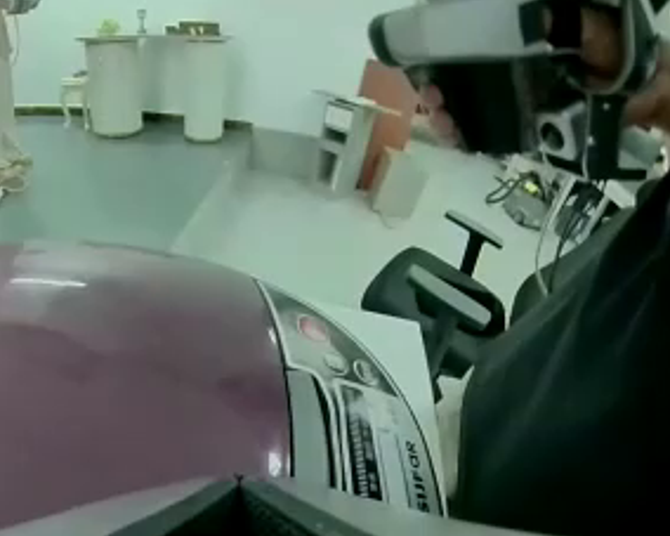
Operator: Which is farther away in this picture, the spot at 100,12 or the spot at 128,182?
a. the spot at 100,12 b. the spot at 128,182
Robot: a
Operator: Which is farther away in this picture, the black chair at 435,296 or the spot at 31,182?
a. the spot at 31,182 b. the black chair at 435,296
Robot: a
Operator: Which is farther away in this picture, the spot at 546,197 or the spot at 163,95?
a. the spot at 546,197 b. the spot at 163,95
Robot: a
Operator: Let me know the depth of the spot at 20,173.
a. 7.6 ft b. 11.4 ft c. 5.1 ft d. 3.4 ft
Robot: c
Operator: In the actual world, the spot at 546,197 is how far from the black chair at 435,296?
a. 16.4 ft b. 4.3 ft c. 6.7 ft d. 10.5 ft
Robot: d
